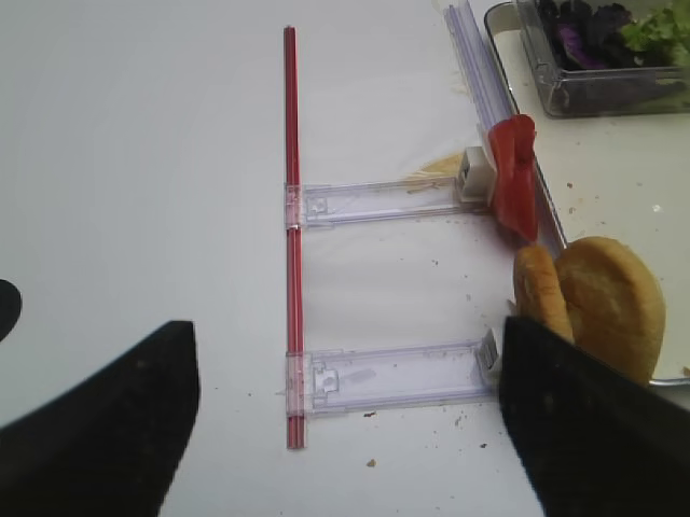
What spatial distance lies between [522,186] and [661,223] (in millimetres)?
122

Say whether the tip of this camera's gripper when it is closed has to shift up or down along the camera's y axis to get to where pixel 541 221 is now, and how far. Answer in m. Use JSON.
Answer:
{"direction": "up", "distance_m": 0.037}

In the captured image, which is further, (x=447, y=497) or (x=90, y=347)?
(x=90, y=347)

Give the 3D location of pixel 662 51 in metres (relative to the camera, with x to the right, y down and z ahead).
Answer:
(0.249, -0.144, 0.420)

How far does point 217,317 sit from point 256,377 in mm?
52

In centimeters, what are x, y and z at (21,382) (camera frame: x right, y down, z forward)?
(-21.0, 9.7, 34.4)

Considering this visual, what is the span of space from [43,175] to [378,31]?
330mm

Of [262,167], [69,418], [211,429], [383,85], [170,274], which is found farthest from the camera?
[383,85]

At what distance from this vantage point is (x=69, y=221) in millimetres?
415

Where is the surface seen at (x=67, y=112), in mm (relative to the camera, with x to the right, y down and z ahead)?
(-252, -110, 481)

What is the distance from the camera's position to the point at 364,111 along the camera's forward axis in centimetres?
46.3

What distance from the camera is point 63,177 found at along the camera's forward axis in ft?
1.441

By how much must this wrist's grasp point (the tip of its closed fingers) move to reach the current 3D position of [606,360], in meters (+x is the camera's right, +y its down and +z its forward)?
(0.133, 0.037, 0.153)

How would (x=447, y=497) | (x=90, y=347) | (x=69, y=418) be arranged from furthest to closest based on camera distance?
(x=90, y=347) → (x=447, y=497) → (x=69, y=418)

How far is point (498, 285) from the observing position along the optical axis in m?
0.364

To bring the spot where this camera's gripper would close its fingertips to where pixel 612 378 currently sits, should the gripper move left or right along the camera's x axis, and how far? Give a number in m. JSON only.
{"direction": "right", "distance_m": 0.043}

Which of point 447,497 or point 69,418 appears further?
point 447,497

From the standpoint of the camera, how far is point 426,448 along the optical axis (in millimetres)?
309

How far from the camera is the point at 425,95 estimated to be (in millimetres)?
470

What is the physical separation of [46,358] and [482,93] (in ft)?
1.299

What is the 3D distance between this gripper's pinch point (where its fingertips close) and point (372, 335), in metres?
0.231

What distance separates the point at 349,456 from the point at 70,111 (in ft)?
1.275

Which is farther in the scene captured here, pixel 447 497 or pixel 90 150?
pixel 90 150

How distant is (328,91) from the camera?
1.573 feet

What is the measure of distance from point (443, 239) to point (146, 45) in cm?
35.9

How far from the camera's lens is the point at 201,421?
32.4 centimetres

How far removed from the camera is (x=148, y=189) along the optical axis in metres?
0.428
